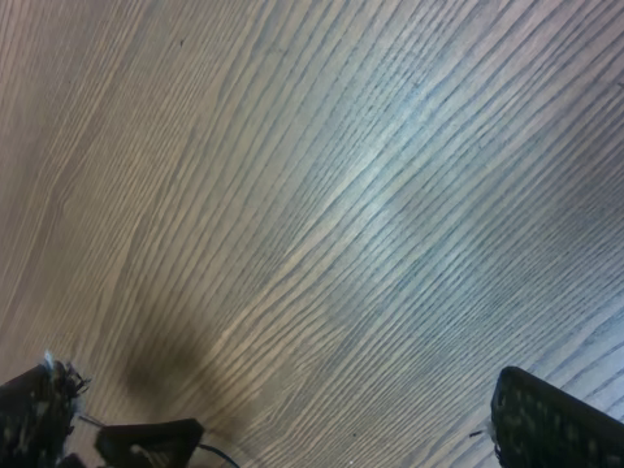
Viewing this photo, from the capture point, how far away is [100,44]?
0.343m

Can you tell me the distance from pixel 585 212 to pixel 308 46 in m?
0.195

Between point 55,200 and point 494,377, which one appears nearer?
point 494,377

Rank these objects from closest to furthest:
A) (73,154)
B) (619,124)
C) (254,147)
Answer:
(619,124), (254,147), (73,154)

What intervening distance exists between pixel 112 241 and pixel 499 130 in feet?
1.071

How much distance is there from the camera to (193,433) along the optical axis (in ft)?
1.064

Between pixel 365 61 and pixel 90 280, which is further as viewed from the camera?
pixel 90 280

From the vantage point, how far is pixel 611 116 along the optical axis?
22.8 centimetres

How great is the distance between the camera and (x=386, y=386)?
0.304 m

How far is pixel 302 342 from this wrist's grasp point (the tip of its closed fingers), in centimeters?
23.3

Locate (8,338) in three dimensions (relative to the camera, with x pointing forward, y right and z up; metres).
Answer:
(0.470, -0.354, -0.122)

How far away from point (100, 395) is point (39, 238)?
6.87 inches

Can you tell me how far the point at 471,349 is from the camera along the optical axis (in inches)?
10.94

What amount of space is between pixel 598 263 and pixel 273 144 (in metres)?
0.213

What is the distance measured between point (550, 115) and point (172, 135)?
262 mm

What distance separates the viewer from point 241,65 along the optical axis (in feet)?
0.985

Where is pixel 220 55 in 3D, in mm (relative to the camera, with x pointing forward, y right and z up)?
(305, -67, 131)

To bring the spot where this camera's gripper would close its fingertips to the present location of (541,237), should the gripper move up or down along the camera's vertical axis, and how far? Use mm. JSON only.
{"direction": "up", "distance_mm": 33}

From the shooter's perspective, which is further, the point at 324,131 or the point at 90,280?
the point at 90,280

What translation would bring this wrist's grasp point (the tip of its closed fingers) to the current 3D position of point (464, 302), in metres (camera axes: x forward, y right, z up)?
(0.179, 0.102, -0.009)

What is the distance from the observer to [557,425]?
7.6 centimetres

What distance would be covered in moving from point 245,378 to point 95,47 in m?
0.307

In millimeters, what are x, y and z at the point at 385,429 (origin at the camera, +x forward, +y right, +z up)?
(311, 53, -143)

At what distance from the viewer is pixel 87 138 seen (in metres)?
0.367

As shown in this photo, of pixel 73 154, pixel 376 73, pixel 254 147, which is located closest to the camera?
pixel 376 73

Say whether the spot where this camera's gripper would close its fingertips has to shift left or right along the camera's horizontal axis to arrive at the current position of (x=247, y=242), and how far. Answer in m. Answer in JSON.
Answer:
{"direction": "left", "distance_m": 0.045}

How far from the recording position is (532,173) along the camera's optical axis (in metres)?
0.247
